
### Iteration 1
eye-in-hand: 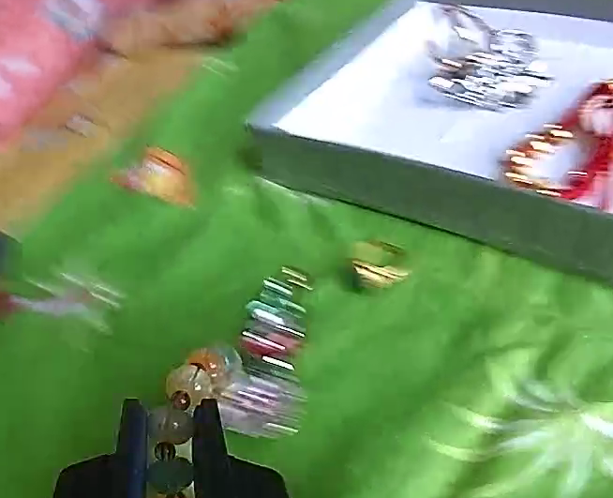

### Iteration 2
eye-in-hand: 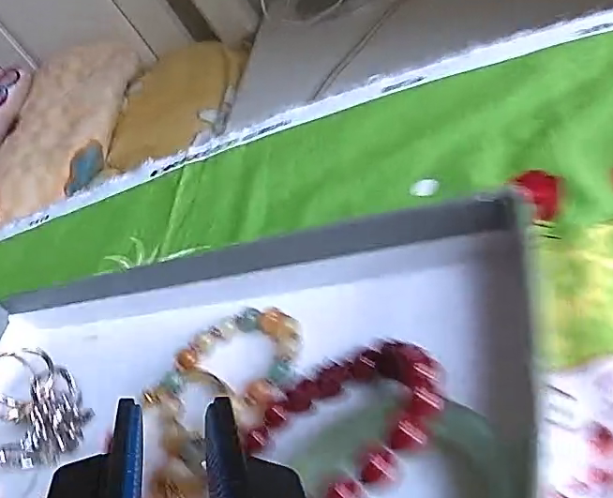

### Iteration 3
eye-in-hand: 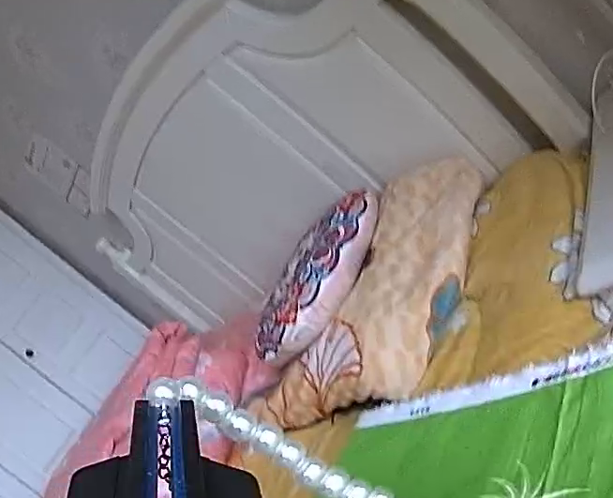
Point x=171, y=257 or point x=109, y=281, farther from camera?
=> point x=109, y=281
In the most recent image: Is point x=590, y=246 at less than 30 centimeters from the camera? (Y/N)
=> N.
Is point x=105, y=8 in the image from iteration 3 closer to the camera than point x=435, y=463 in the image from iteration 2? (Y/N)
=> N.
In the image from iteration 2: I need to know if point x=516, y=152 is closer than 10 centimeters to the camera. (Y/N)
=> N.
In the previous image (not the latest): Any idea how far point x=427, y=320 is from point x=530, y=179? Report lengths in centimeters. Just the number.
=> 7.7
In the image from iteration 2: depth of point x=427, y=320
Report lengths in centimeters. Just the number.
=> 20.7
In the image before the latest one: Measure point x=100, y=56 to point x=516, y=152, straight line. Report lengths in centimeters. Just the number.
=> 89.6
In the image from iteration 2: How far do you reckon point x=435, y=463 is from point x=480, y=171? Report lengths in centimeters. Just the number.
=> 13.1
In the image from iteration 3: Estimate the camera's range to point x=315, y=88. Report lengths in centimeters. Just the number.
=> 108.3
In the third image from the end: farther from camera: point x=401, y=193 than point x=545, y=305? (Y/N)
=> Y.
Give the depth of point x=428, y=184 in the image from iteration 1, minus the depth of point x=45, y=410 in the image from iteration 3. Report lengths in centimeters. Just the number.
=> -186.6
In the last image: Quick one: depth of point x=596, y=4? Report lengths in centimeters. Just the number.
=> 71.3
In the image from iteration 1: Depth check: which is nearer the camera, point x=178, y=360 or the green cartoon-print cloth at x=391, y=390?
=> green cartoon-print cloth at x=391, y=390
